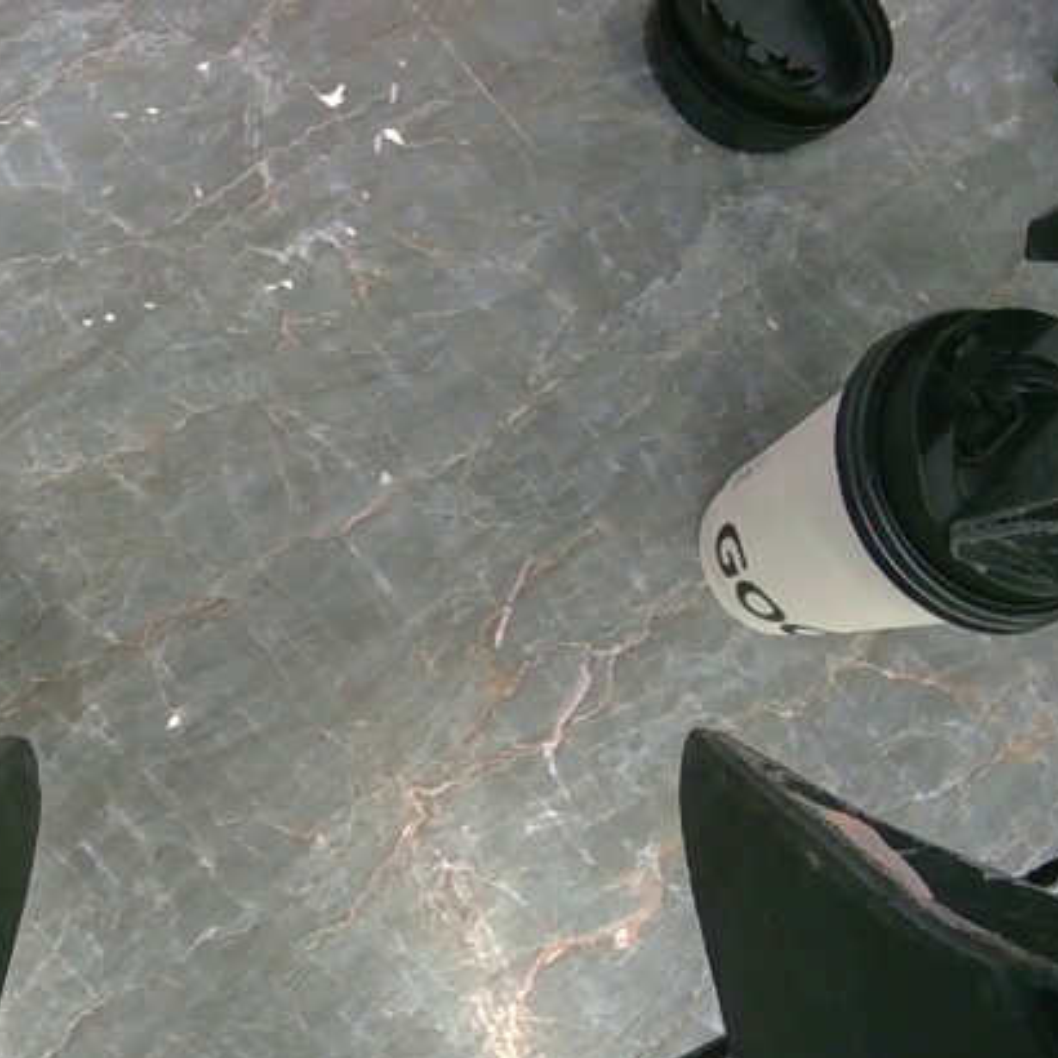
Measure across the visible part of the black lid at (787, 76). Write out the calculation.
Real span ≈ 8.7 cm
Endpoints: (656, 76), (883, 76)
Span in pixels = 883 - 656 = 227 px
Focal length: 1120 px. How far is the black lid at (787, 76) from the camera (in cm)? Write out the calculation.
Depth = focal length · real span / span in pixels = 1120 · 8.7 / 227 = 42.9 cm
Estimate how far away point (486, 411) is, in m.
0.388
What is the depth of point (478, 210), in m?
0.401
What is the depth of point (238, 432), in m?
0.365
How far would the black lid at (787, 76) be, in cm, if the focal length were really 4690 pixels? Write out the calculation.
Depth = focal length · real span / span in pixels = 4690 · 8.7 / 227 = 179.7 cm
